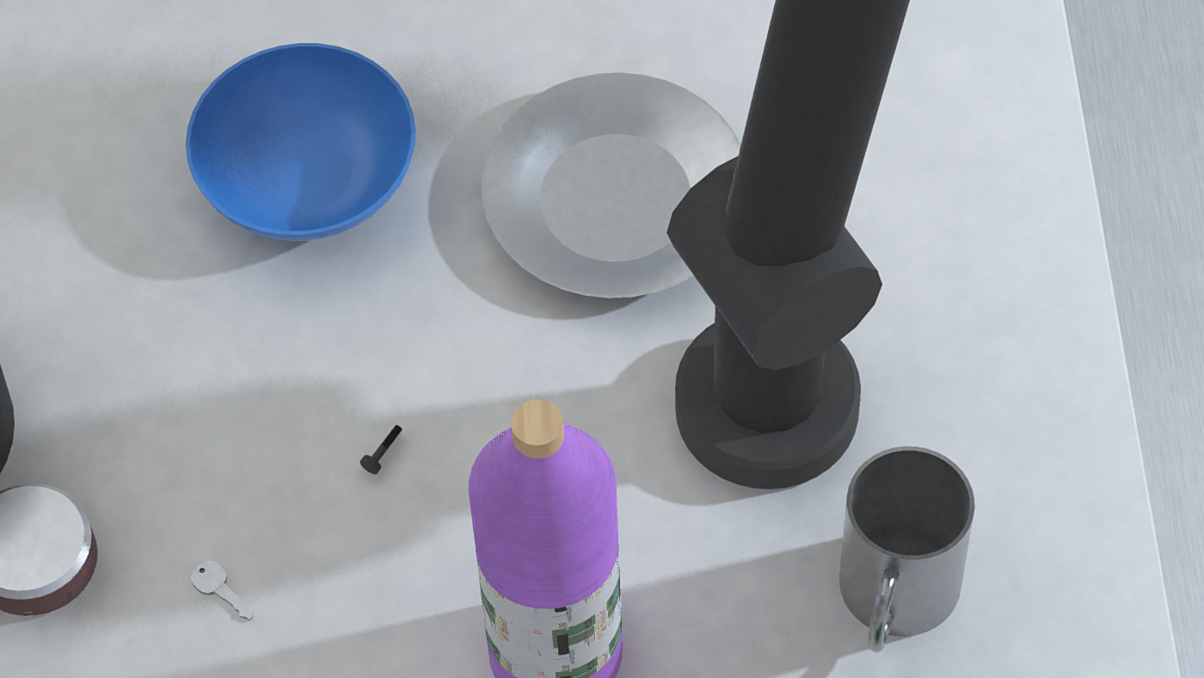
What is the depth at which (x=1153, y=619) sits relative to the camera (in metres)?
2.127

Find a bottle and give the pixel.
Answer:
(548, 549)

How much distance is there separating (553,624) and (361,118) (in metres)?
0.495

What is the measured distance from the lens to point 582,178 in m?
2.305

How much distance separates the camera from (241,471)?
7.208 feet

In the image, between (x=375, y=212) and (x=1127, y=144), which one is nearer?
(x=375, y=212)

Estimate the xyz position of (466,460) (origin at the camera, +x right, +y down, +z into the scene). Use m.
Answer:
(-0.092, 0.083, 2.197)

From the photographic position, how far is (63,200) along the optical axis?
2.310m

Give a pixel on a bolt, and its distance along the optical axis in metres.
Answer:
(373, 460), 2.183 metres

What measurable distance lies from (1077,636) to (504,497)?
1.464ft

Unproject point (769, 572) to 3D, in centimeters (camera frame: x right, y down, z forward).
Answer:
(11.1, 15.5, 215.0)

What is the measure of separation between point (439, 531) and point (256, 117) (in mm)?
356

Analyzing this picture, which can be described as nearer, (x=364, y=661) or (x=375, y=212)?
(x=364, y=661)

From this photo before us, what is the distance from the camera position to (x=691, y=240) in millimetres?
2027

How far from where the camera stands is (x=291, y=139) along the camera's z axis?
7.634 ft

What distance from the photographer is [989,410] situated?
2208 millimetres

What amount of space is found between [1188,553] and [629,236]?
832mm

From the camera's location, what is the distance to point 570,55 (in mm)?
2363

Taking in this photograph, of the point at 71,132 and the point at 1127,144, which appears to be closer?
the point at 71,132
